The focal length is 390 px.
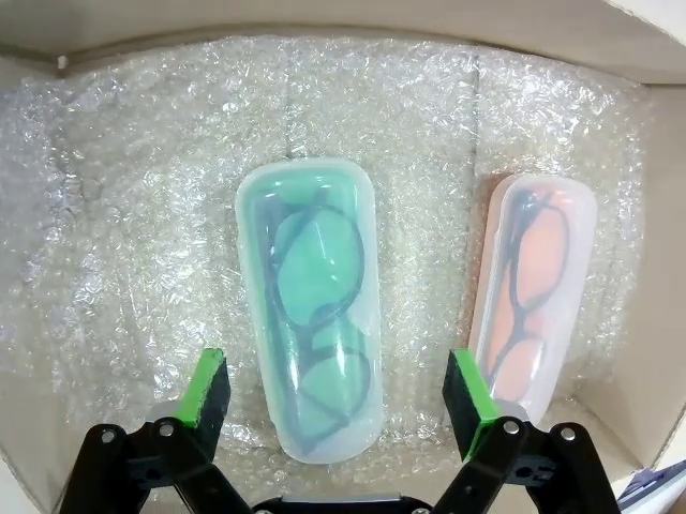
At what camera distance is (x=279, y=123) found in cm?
16.4

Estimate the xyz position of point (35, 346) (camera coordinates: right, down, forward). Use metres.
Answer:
(-0.140, 0.037, 0.134)

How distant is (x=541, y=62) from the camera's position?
0.544ft

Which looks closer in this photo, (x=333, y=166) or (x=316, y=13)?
(x=316, y=13)

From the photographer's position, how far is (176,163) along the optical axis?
161 mm

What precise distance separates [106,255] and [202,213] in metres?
0.055

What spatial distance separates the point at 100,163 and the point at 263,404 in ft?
0.517

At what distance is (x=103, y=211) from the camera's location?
0.524ft

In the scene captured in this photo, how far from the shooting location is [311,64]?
6.09 inches

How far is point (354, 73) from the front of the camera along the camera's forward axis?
0.526 ft

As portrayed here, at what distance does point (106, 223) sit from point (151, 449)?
12.1 centimetres

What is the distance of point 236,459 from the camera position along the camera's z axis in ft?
0.706

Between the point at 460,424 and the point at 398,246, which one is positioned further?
the point at 398,246

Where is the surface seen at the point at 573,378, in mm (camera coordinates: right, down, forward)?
(171, 85, 245)

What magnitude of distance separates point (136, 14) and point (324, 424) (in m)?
0.217

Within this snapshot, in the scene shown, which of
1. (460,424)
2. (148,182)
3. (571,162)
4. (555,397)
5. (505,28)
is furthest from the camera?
(555,397)

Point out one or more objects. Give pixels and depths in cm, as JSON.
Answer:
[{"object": "mint green case", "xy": [310, 289], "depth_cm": 17.8}]

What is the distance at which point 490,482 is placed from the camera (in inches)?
2.82
